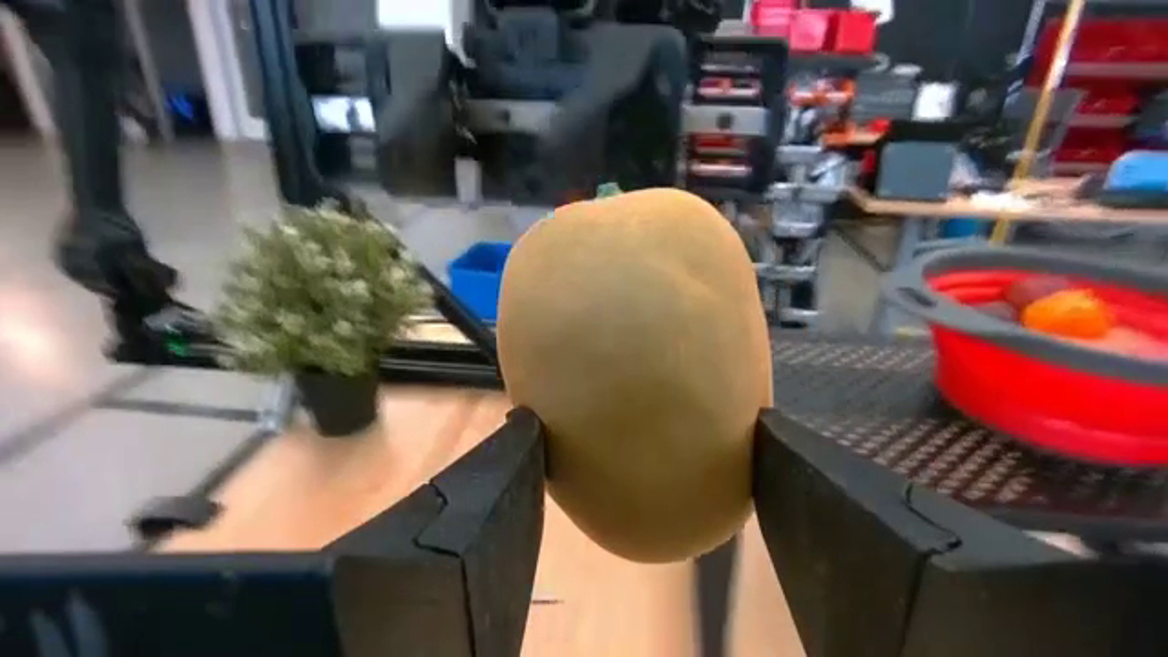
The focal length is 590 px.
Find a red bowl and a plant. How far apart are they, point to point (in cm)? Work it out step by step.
Red bowl: at (1068, 395), depth ≈ 29.9 cm
Plant: at (325, 291), depth ≈ 48.2 cm
Gap in the image plane ≈ 46.6 cm
Depth gap = 48.2 - 29.9 = 18.3 cm
Distance = √(gap in the image plane² + depth gap²) = √(46.6² + 18.3²) = 50.1 cm
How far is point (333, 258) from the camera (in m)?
0.485
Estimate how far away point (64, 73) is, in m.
0.575
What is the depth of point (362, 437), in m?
0.578
